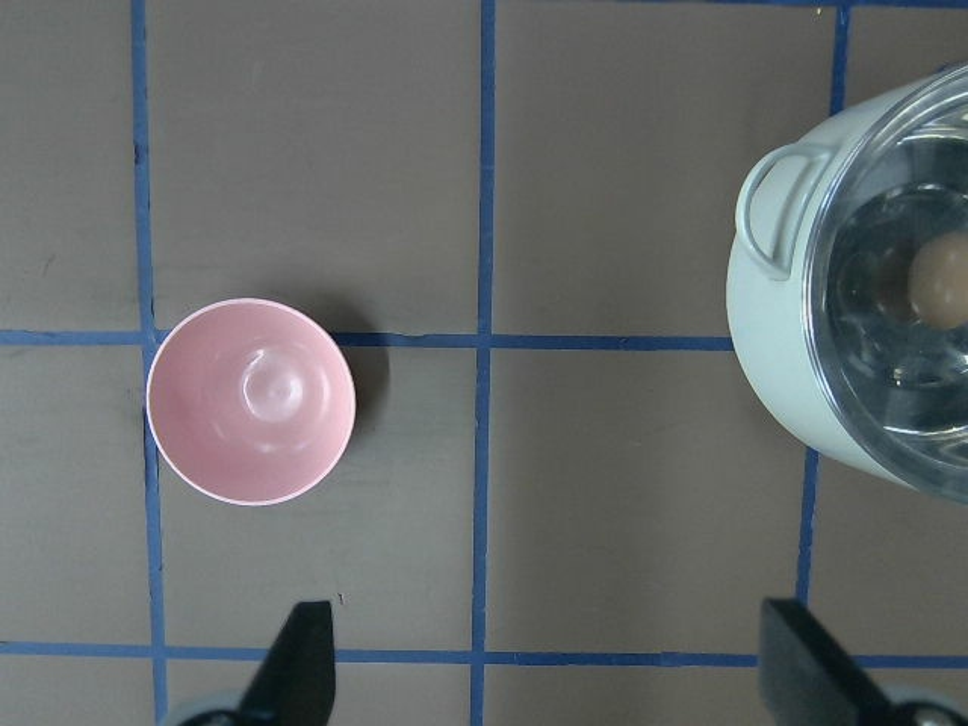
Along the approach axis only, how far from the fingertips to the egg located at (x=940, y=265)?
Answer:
roughly 28 cm
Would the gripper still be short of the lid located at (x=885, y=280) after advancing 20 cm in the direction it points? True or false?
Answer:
true
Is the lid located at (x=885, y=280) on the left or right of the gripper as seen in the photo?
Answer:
right
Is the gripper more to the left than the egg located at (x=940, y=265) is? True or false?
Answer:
true
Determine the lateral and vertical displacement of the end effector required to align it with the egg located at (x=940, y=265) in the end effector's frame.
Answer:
right: 27 cm, then up: 9 cm
